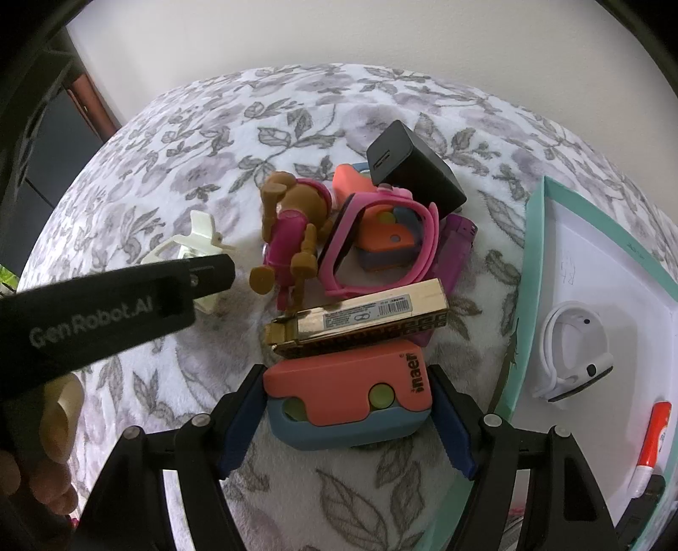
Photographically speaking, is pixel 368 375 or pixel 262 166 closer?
pixel 368 375

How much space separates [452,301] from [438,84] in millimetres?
300

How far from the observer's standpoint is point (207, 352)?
13.5cm

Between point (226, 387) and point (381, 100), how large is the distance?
0.972 ft

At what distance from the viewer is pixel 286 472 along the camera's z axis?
10.8 cm

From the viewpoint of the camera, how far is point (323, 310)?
0.112 metres

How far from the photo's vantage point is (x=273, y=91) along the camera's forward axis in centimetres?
25.9

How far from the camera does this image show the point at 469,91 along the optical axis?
22.3 cm

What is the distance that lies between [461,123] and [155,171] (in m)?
0.335

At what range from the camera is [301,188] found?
125 millimetres

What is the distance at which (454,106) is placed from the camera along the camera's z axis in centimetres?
20.7

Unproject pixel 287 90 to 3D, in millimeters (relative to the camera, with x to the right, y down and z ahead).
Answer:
(-74, -273, 255)

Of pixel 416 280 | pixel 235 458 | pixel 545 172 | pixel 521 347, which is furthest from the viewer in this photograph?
pixel 545 172

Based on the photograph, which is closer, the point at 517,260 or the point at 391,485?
the point at 391,485

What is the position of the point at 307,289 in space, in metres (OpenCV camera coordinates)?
(-0.019, -0.005, 0.140)

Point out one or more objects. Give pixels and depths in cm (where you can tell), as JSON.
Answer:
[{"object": "red-and-white marker", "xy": [653, 445]}, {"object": "gold box", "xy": [360, 322], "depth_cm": 10.7}, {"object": "teal-rimmed white tray", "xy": [534, 254], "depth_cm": 11.3}, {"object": "black charger block", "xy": [413, 170], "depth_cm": 11.3}, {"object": "coral-and-blue case", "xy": [348, 403], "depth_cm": 9.8}, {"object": "pink watch band", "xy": [382, 250]}]

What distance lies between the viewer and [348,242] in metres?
0.123

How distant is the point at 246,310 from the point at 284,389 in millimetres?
60
